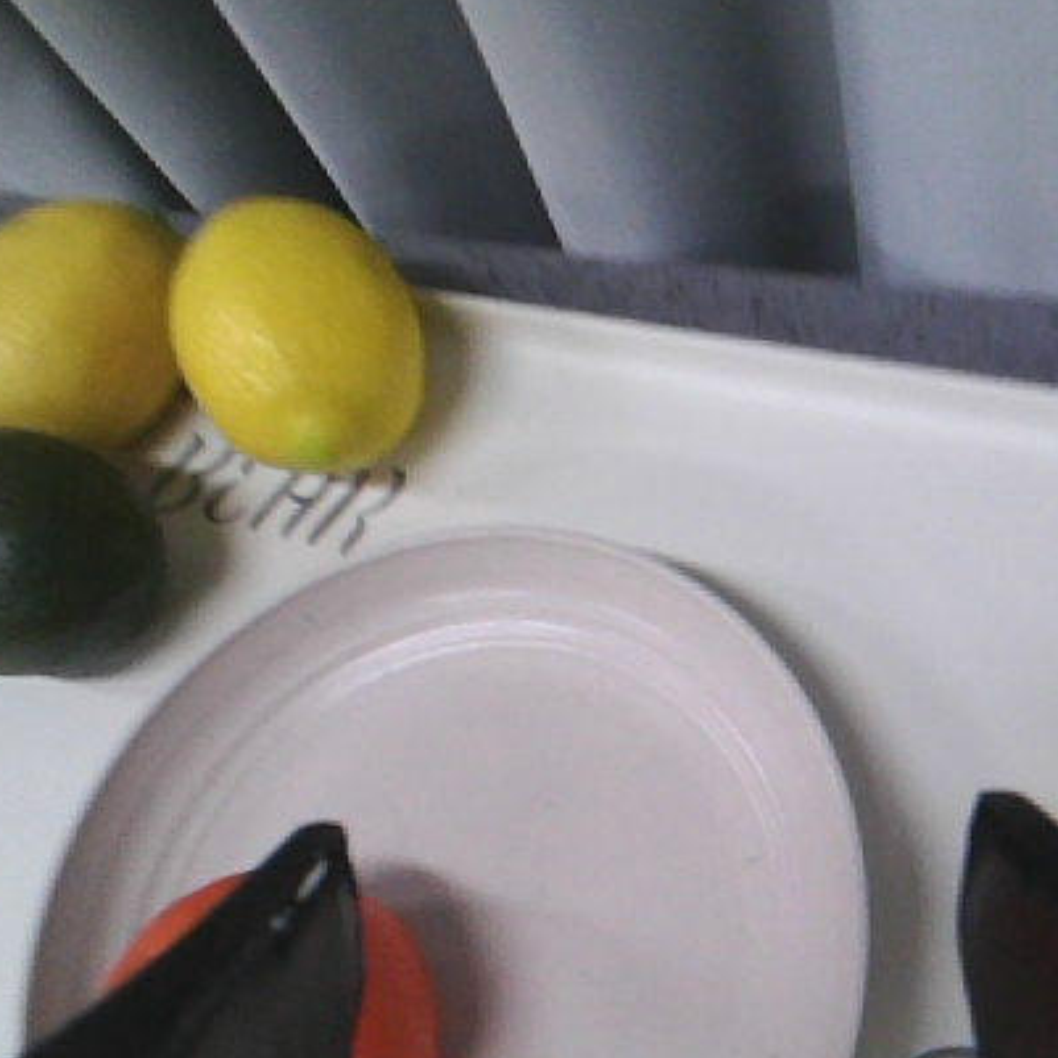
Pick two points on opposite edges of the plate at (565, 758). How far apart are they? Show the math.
Real size ~ 19.0 cm
Edge pixels: (62, 871), (861, 871)
Apparent size = 861 - 62 = 799 px
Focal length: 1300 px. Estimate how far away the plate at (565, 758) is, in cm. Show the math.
Depth = focal length * real size / apparent size = 1300 * 19.0 / 799 = 30.9 cm
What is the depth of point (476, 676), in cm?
34.0
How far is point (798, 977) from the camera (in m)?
0.284
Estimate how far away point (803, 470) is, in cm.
34.3
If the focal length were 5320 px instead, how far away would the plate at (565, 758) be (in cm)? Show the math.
Depth = focal length * real size / apparent size = 5320 * 19.0 / 799 = 126.5 cm
